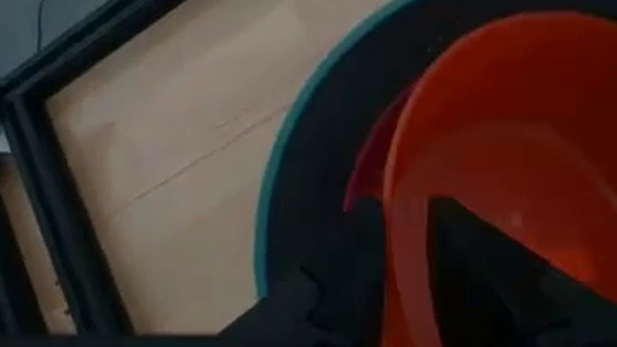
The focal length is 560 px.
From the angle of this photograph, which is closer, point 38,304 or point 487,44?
point 487,44

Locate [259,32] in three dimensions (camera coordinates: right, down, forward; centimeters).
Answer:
(-3.0, -8.8, 34.5)

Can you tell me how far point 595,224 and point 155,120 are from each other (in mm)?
278

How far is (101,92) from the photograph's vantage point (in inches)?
15.03

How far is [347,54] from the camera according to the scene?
150mm

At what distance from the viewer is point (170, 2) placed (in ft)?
1.19

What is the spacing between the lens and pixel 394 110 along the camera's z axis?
0.519 ft

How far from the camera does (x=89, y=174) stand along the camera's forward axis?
378 millimetres

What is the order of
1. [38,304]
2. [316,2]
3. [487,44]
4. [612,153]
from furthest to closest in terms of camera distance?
1. [38,304]
2. [316,2]
3. [612,153]
4. [487,44]

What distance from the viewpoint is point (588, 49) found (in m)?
0.14

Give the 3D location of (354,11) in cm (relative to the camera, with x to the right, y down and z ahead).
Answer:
(2.7, -9.6, 32.5)

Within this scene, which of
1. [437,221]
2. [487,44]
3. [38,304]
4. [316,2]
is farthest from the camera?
[38,304]

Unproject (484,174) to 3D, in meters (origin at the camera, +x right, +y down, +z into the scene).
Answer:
(0.049, 0.000, 0.152)

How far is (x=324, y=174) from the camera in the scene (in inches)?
6.16

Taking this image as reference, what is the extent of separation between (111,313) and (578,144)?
11.08 inches

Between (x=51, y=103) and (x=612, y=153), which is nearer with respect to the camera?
(x=612, y=153)

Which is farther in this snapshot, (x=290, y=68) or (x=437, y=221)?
(x=290, y=68)

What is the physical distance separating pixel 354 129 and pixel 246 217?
0.19m

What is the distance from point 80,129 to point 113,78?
0.04 metres

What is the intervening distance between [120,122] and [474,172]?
11.01 inches

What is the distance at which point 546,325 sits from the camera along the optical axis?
6.0cm

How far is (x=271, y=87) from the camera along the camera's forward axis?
33.8 cm

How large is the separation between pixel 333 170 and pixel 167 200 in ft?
0.72
